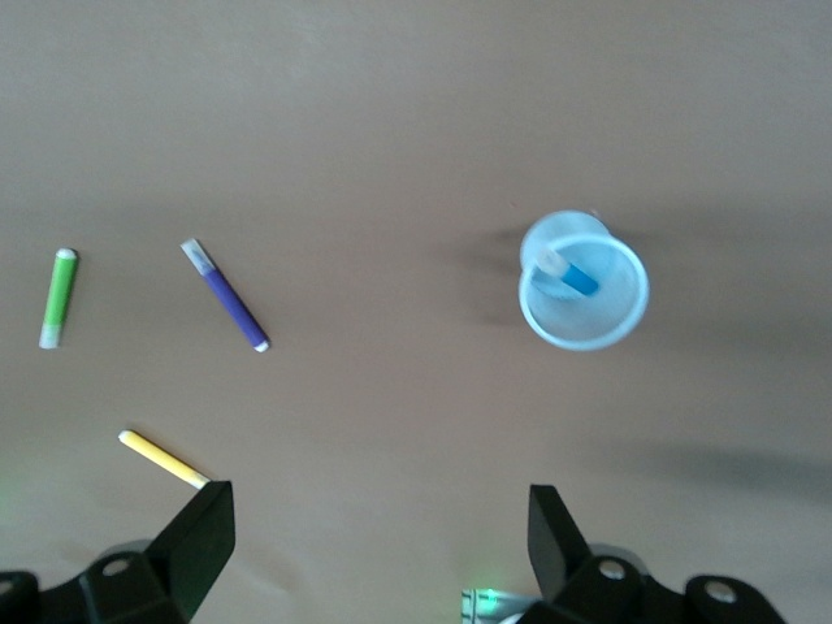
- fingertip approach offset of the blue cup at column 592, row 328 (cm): 24.2
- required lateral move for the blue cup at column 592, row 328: right
